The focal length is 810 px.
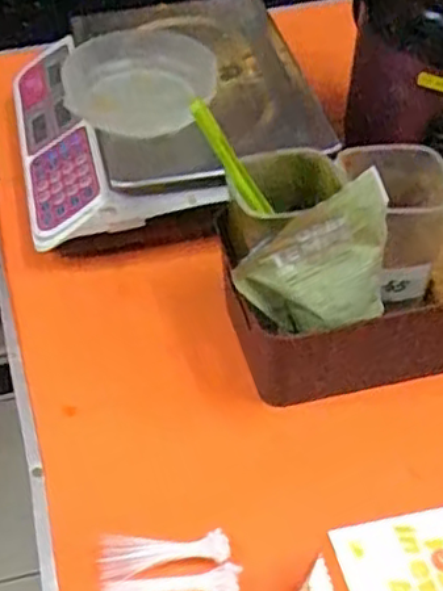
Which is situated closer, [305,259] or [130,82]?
[305,259]

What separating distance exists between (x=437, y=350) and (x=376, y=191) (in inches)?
7.35

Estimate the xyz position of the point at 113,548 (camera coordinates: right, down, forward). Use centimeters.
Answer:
(-8.4, 19.7, 61.9)

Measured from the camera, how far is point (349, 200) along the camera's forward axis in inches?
23.92

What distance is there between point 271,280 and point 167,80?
0.337 metres

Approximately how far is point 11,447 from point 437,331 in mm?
1117

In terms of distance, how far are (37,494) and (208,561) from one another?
15.8cm

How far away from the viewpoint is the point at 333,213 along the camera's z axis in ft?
2.003

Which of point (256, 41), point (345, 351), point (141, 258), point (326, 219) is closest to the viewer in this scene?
point (326, 219)

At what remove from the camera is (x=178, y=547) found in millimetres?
617

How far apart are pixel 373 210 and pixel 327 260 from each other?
5.1cm

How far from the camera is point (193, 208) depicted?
2.643ft

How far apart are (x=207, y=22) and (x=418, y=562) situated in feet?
2.260

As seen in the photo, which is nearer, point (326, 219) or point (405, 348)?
point (326, 219)

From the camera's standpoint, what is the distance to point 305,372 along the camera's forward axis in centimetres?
71.2

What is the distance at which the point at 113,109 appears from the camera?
0.843 metres

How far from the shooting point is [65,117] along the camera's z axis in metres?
0.844

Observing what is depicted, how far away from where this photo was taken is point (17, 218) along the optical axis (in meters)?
0.830

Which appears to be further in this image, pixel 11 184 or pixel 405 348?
pixel 11 184

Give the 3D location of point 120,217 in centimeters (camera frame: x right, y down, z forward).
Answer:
(-9.9, -7.6, 78.8)

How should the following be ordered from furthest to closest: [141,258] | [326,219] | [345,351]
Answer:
[141,258]
[345,351]
[326,219]

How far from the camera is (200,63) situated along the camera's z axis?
864 mm

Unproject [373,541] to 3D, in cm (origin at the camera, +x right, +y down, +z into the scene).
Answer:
(10.4, 16.9, 55.9)
